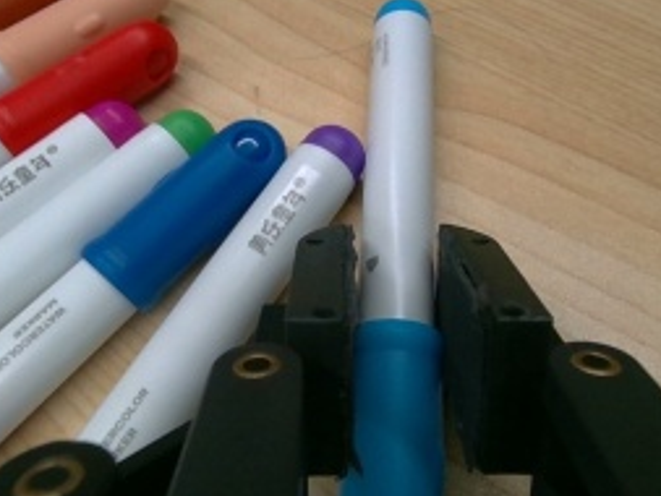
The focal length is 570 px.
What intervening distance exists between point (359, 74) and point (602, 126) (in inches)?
2.44

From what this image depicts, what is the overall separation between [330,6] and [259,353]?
0.403 ft

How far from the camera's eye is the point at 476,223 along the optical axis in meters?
0.12

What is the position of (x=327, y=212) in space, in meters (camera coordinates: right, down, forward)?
(0.000, -0.007, 0.114)

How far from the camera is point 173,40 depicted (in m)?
0.15

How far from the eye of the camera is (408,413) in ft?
0.26

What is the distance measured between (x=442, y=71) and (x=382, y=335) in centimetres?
8.8

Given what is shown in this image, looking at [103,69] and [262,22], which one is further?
[262,22]

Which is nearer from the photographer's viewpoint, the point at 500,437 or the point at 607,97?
the point at 500,437

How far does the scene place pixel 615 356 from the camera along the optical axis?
2.61 inches

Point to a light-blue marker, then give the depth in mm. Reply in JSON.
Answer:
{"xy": [403, 155], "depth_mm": 102}

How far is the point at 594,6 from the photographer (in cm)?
15.4

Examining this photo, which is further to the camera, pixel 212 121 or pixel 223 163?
pixel 212 121

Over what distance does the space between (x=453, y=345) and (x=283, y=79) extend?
3.69 inches

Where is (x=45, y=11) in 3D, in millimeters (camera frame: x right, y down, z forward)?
(-72, -60, 144)

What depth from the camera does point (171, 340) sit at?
0.11 meters

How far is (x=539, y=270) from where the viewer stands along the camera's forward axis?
0.390ft

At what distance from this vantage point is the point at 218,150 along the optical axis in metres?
0.12
